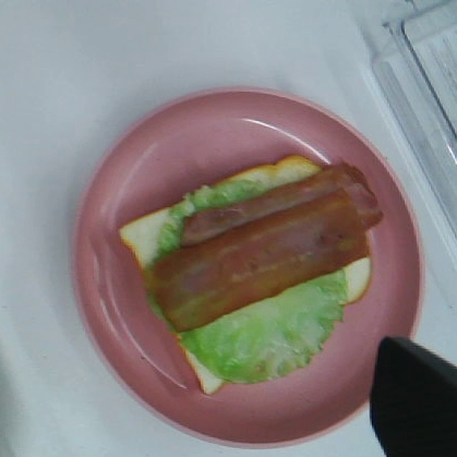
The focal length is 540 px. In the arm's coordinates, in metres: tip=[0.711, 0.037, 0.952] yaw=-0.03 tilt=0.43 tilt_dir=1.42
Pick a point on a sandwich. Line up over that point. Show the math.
Sandwich: at (253, 266)
Going straight down, the gripper lands at: (134, 310)
Gap right in the picture ≈ 0.067 m
Gap up in the picture ≈ 0.027 m
Picture right, in the arm's axes = (cos(yaw), sin(yaw)) = (cos(-0.03), sin(-0.03)) = (1.000, -0.030)
Picture up, in the arm's axes = (-sin(yaw), cos(yaw)) = (0.030, 1.000)
Move = gap right × picture right + gap up × picture up = 0.067 × (1.000, -0.030) + 0.027 × (0.030, 1.000) = (0.068, 0.025) m
Goal = tip + move = (0.711, 0.037) + (0.068, 0.025) = (0.779, 0.062) m
Distance to move = √(0.068² + 0.025²) = 0.072 m
Lined up before the move (within 0.02 m)? 0.072 ≥ 0.02, so no
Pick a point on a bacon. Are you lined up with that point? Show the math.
Bacon: at (204, 280)
Going straight down, the gripper lands at: (134, 310)
Gap right in the picture ≈ 0.039 m
Gap up in the picture ≈ 0.019 m
Picture right, in the arm's axes = (cos(yaw), sin(yaw)) = (cos(-0.03), sin(-0.03)) = (1.000, -0.030)
Picture up, in the arm's axes = (-sin(yaw), cos(yaw)) = (0.030, 1.000)
Move = gap right × picture right + gap up × picture up = 0.039 × (1.000, -0.030) + 0.019 × (0.030, 1.000) = (0.040, 0.018) m
Goal = tip + move = (0.711, 0.037) + (0.040, 0.018) = (0.751, 0.055) m
Distance to move = √(0.040² + 0.018²) = 0.044 m
Lined up (within 0.02 m)? 0.044 ≥ 0.02, so no
